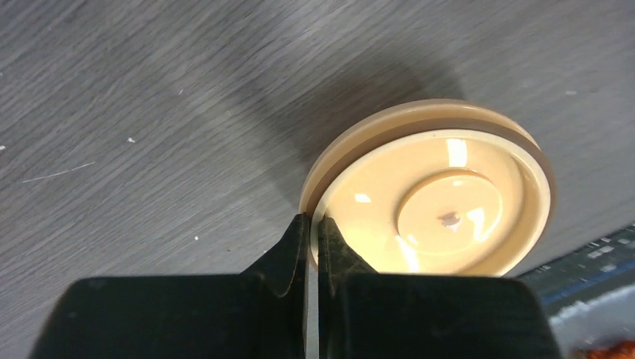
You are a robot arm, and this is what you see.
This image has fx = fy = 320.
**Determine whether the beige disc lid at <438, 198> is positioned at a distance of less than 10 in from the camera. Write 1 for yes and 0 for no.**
1

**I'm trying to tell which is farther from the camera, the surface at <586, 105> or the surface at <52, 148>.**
surface at <586, 105>

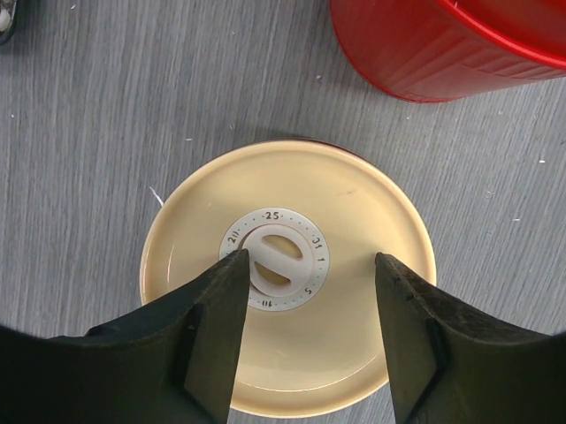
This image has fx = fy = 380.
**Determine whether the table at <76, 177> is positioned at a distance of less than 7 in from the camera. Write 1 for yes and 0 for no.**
0

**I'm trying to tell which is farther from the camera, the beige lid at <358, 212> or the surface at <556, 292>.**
surface at <556, 292>

